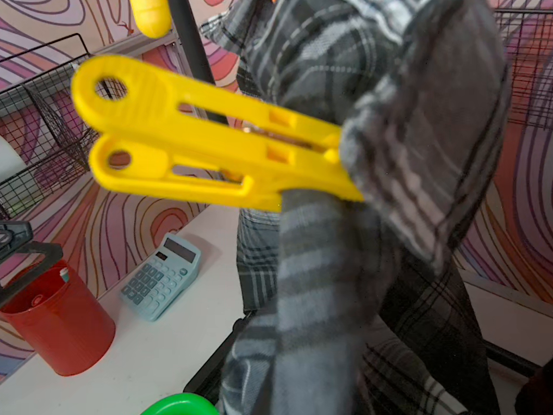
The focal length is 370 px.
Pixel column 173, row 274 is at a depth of 744 millimetres.
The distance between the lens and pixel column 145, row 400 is 599 millimetres.
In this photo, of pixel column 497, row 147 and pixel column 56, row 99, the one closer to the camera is pixel column 497, row 147.
